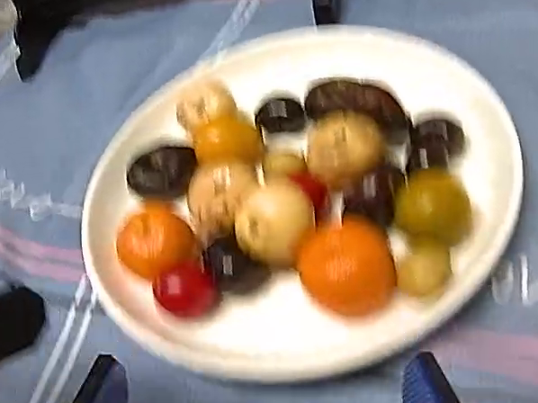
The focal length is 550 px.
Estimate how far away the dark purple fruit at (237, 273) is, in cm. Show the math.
Physical size ≈ 3.4 cm
Edges: (207, 246), (256, 290)
Apparent size = √((256 − 207)² + (290 − 246)²) = 66 px
Distance from the camera = focal length × physical size ÷ apparent size = 550 × 3.4 ÷ 66 = 28.3 cm
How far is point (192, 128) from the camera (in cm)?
36.0
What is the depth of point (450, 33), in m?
0.380
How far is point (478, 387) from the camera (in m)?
0.226
